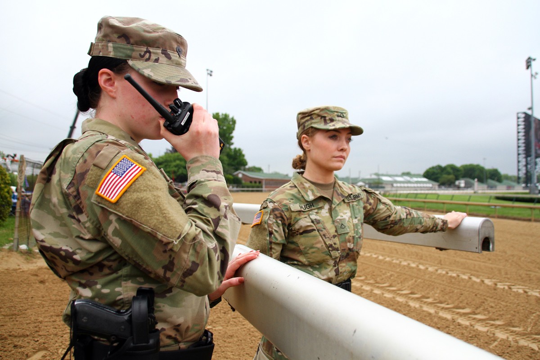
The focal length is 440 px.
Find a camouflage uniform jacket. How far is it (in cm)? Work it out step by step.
Pixel: (134, 230)
Edge pixels: (45, 164), (217, 287)
Size in the image = √((217 − 45)² + (287 − 164)²) = 211 px
Real size ≈ 44.0 cm
Distance = focal length × real size ÷ size in the image = 440 × 44.0 ÷ 211 = 91.8 cm
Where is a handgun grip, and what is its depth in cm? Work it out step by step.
Pixel: (100, 320)
Edge pixels: (71, 311), (130, 329)
Size in the image = √((130 − 71)² + (329 − 311)²) = 62 px
Real size ≈ 12.7 cm
Distance = focal length × real size ÷ size in the image = 440 × 12.7 ÷ 62 = 90.1 cm
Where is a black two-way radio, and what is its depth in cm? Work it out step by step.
Pixel: (175, 114)
Edge pixels: (123, 77), (222, 149)
Size in the image = √((222 − 123)² + (149 − 77)²) = 122 px
Real size ≈ 27.6 cm
Distance = focal length × real size ÷ size in the image = 440 × 27.6 ÷ 122 = 99.5 cm
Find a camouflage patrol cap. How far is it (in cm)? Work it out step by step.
Pixel: (145, 49)
Edge pixels: (97, 26), (201, 87)
Size in the image = √((201 − 97)² + (87 − 26)²) = 121 px
Real size ≈ 28.2 cm
Distance = focal length × real size ÷ size in the image = 440 × 28.2 ÷ 121 = 102.5 cm
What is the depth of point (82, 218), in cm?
90.4
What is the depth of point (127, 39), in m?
1.025
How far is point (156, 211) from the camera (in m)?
0.848
